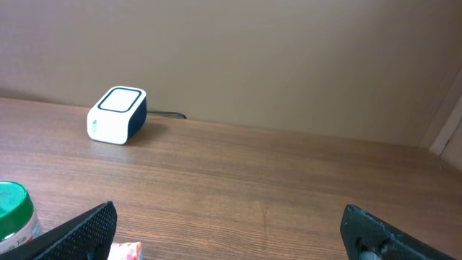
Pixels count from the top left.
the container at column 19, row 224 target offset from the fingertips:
left 0.19 metres; down 0.10 metres; forward 0.09 metres
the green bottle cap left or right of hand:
left
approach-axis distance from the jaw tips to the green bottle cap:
0.09 metres
